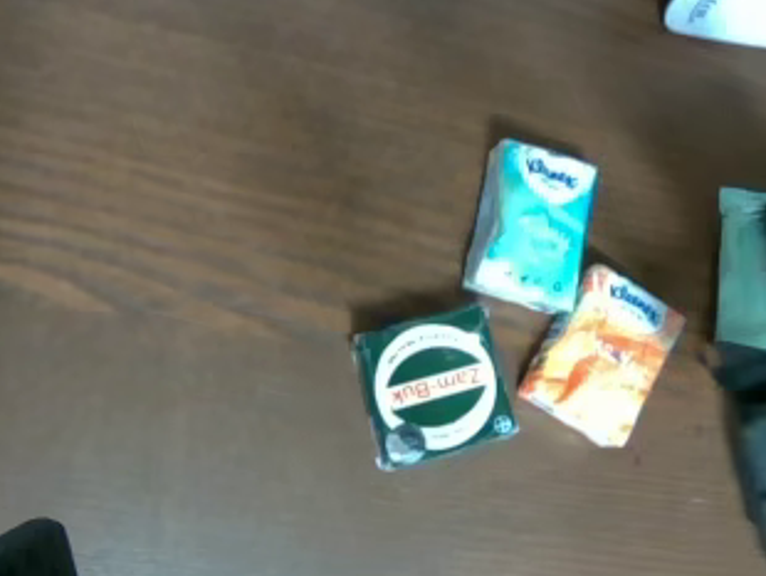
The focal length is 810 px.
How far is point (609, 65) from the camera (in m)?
0.44
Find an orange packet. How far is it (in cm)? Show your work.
Location: (589, 379)
Edge pixels: (566, 424), (641, 290)
Span in pixels = √((641 − 566)² + (424 − 290)²) = 154 px
Physical span ≈ 7.4 cm
Distance from the camera = focal length × physical span ÷ span in pixels = 810 × 7.4 ÷ 154 = 38.9 cm
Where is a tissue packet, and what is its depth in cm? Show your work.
Location: (534, 208)
Edge pixels: (516, 303), (549, 150)
Span in pixels = √((549 − 516)² + (303 − 150)²) = 157 px
Physical span ≈ 7.6 cm
Distance from the camera = focal length × physical span ÷ span in pixels = 810 × 7.6 ÷ 157 = 39.2 cm
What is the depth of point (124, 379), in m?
0.36
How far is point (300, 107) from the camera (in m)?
0.40
